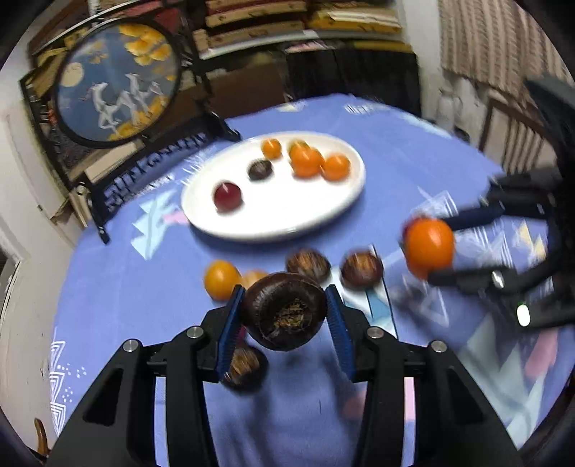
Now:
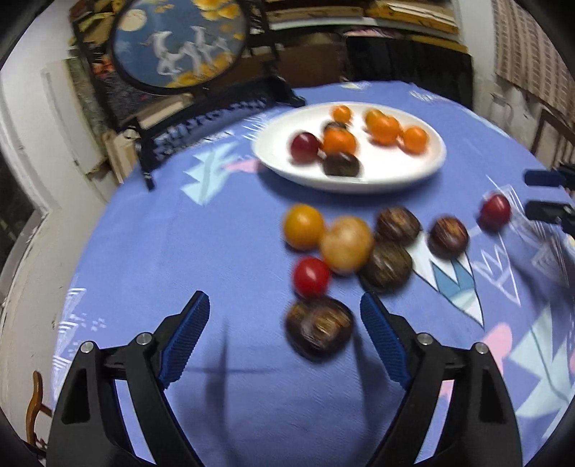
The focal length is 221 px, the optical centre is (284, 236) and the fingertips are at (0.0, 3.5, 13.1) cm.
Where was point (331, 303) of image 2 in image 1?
[243, 349]
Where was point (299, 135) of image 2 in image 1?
[222, 185]
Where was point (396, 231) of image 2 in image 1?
[303, 276]
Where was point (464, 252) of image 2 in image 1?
[382, 280]
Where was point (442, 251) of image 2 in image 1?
[354, 286]
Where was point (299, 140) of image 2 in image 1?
[220, 191]
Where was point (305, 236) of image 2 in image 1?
[222, 290]
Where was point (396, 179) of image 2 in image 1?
[308, 223]
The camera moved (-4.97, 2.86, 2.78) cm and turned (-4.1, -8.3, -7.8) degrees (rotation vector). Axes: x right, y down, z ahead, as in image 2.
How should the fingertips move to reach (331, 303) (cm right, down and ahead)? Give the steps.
Same point in image 1: (243, 349)
Lens distortion: too large to triangulate
Depth ≈ 13.2 cm
Right of the camera ≈ 3.0 cm
Down from the camera ≈ 4.2 cm
Offset = (right, down, depth) - fingertips = (3.0, 4.2, 13.2) - (0.0, 3.5, 13.1) = (3.0, 0.7, 0.1) cm
Would closing now pinch that exact spot? maybe
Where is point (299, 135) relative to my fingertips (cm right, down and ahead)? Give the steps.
Same point in image 1: (222, 185)
Lens distortion: too large to triangulate
Depth ≈ 24.3 cm
Right of the camera ≈ 1.9 cm
Down from the camera ≈ -12.0 cm
Offset = (right, down, depth) - fingertips = (1.9, -12.0, 24.3) - (0.0, 3.5, 13.1) = (1.9, -15.5, 11.2) cm
Would closing now pinch that exact spot? no
